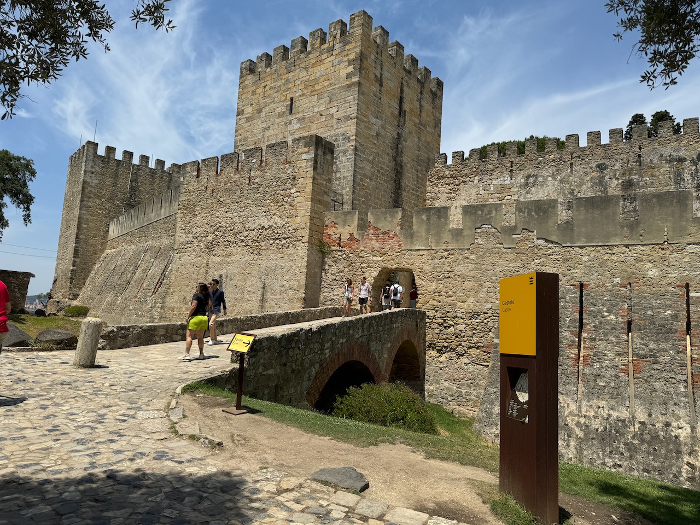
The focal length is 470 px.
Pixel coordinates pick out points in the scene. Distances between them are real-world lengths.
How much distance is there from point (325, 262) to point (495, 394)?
7099mm

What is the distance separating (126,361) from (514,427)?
678cm

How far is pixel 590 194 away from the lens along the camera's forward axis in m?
17.2

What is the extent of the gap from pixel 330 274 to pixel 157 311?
29.2 ft

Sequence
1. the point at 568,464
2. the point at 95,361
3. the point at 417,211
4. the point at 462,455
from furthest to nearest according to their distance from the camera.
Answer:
the point at 417,211 → the point at 95,361 → the point at 568,464 → the point at 462,455

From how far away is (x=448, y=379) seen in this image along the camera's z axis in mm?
13297

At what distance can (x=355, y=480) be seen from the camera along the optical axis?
4012mm

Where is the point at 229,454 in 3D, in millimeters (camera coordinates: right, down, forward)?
(-1158, 1841, 4480)

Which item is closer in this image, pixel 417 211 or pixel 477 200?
pixel 417 211

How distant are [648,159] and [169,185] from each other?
29866 millimetres

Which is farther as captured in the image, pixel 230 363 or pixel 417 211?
pixel 417 211

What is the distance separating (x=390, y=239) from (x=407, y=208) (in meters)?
5.10

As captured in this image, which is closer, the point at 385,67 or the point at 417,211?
the point at 417,211

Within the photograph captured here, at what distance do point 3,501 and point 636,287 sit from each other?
38.8 feet

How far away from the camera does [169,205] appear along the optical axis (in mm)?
22562

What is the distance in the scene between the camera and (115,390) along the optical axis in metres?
6.30

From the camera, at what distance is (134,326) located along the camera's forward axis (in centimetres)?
1016

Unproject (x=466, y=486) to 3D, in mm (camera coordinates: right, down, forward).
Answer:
(1055, 2038, 4234)

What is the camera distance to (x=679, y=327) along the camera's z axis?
9.70 m

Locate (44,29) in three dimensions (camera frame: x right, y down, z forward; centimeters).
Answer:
(-339, -258, 516)

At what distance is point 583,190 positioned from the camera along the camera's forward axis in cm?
1745

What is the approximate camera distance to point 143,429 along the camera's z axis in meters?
4.93

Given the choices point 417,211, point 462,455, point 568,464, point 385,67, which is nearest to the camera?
point 462,455
